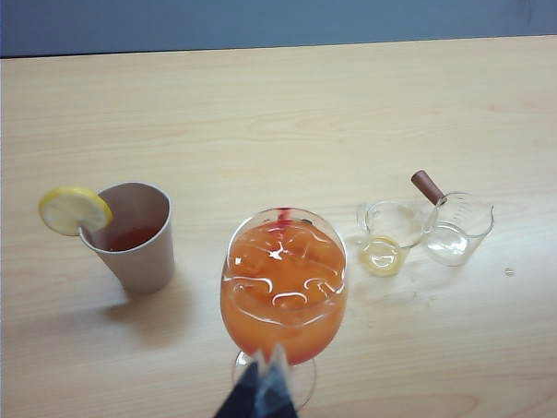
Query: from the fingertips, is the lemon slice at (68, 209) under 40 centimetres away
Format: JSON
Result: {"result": true}
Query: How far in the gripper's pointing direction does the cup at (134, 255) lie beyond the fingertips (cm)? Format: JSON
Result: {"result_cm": 21.9}
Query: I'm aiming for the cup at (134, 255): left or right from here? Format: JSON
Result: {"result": "left"}
